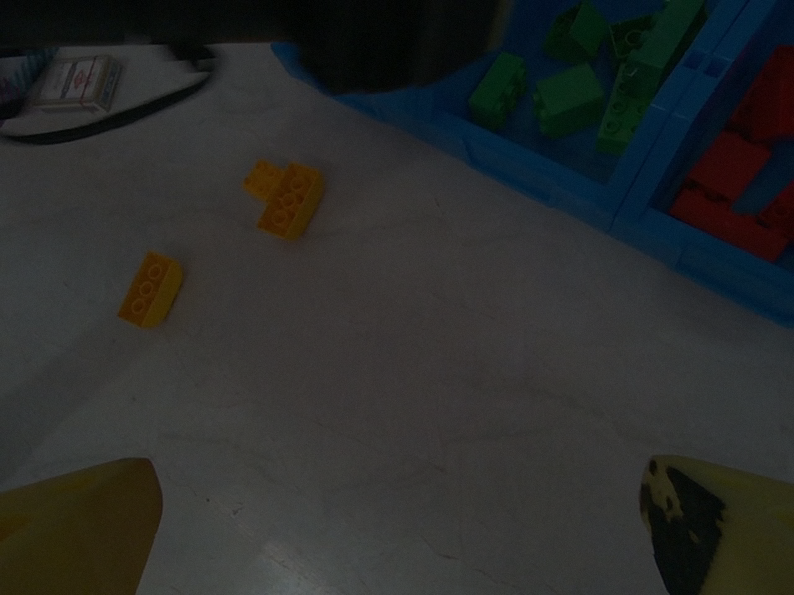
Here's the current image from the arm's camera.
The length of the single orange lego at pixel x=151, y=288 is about 6 cm.
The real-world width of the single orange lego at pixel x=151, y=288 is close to 4 cm.
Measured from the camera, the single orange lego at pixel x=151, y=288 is 42 cm away.
